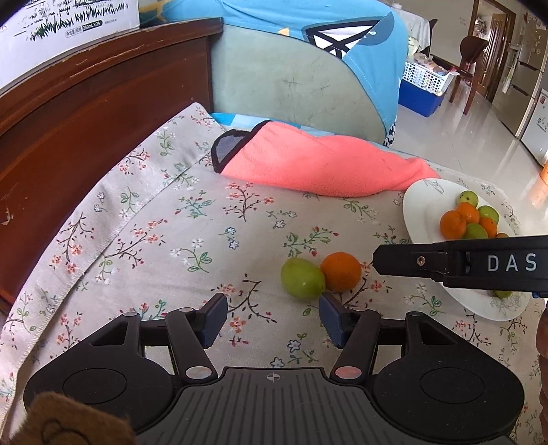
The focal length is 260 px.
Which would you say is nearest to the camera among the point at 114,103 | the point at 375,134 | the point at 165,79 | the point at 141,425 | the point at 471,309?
the point at 141,425

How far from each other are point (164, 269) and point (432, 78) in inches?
68.88

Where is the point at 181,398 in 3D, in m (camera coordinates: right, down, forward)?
(-0.022, 0.038, 0.049)

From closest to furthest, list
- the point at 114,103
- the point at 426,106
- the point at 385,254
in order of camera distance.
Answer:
1. the point at 385,254
2. the point at 114,103
3. the point at 426,106

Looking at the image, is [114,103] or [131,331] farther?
[114,103]

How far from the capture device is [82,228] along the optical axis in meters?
0.193

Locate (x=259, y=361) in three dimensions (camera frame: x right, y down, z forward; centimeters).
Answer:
(-1.0, 8.4, 15.9)

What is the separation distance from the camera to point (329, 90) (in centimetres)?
34.5

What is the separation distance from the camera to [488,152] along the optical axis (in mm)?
1201

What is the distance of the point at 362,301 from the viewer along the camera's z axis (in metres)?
0.190

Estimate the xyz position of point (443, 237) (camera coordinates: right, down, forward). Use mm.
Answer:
(183, 0, 234)

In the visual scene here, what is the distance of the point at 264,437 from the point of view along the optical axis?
4.0 centimetres

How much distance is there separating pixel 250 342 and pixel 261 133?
22.4 cm

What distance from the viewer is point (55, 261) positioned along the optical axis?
0.167 metres

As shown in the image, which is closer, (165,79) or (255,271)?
(255,271)

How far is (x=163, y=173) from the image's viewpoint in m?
0.271

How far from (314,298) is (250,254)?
0.067 metres

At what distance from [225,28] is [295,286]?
0.414m

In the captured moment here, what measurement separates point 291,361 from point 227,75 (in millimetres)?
433

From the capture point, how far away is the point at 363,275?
0.206 metres

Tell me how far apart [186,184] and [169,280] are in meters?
0.127

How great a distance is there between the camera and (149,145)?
266 mm

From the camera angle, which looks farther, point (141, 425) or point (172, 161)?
point (172, 161)
